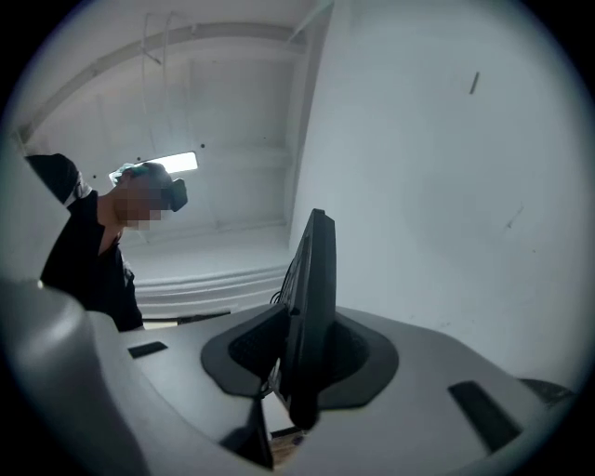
Give me the depth of the spot at column 299, row 186. Use m. Format: JSON Answer: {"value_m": 1.51}
Does the gap between the lens and the spot at column 274, row 162 exceed 3 m? Format: JSON Answer: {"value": false}
In this picture, how far from the camera is the spot at column 378, row 251 in m? Format: JSON Answer: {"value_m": 0.62}
So how far away from us is the spot at column 197, row 247 in this picture in m? Format: JSON Answer: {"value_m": 2.18}
